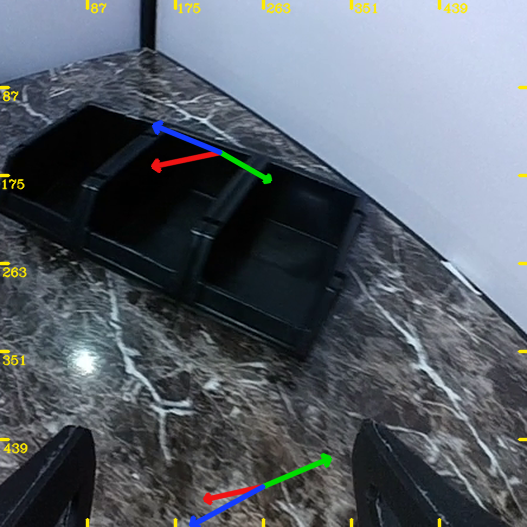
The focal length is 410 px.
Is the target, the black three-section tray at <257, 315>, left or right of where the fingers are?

right

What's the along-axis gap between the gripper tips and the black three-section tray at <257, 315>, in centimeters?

21.0 cm

